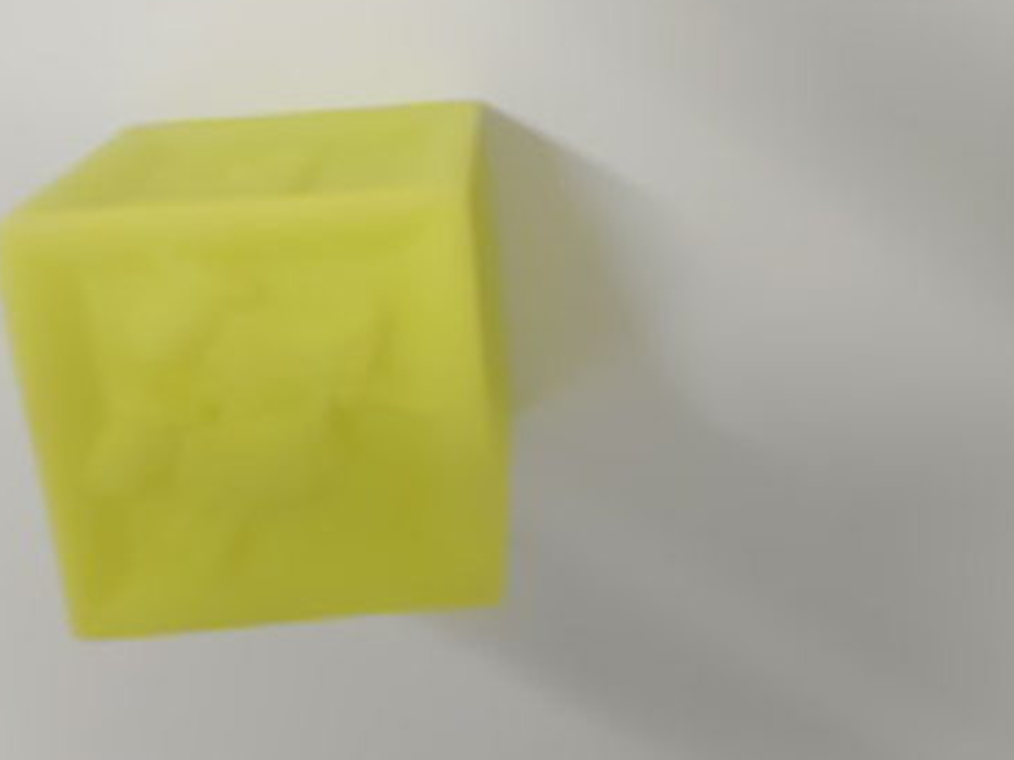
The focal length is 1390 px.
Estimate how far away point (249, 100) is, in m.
0.209
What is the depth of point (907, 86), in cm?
20.8
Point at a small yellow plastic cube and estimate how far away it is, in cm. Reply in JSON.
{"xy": [252, 307], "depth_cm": 16.4}
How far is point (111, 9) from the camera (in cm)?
20.5
